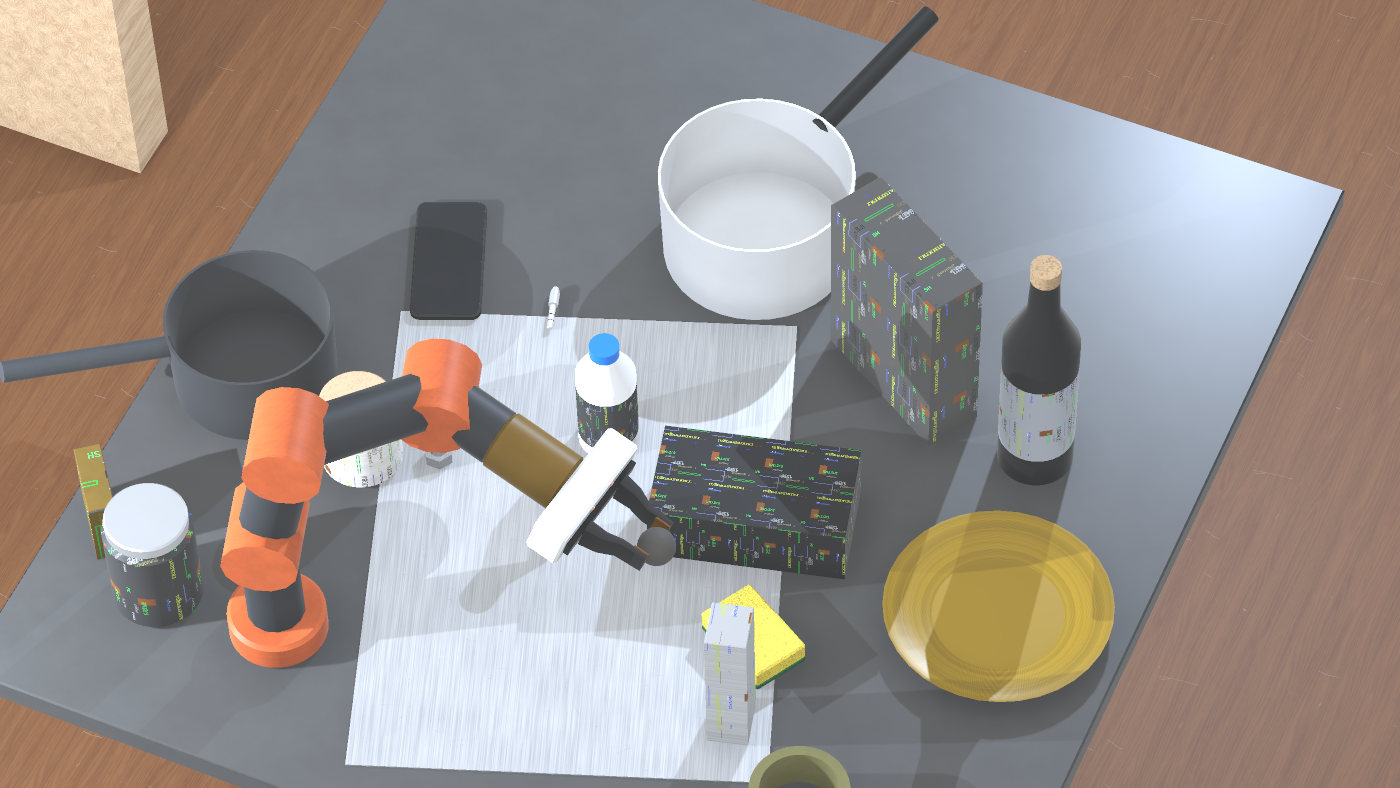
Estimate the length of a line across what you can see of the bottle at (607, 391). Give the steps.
True span ≈ 5.9 cm
Endpoints: (576, 394), (636, 390)
Apparent span = √((636 - 576)² + (394 - 390)²) = 60 px
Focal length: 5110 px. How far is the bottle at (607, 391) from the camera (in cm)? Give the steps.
Distance = focal length · true span / apparent span = 5110 · 5.9 / 60 = 502.5 cm
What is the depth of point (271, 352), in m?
5.169
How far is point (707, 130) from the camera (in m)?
5.227
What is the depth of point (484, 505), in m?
5.054
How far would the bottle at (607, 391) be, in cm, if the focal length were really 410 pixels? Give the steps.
Distance = focal length · true span / apparent span = 410 · 5.9 / 60 = 40.3 cm
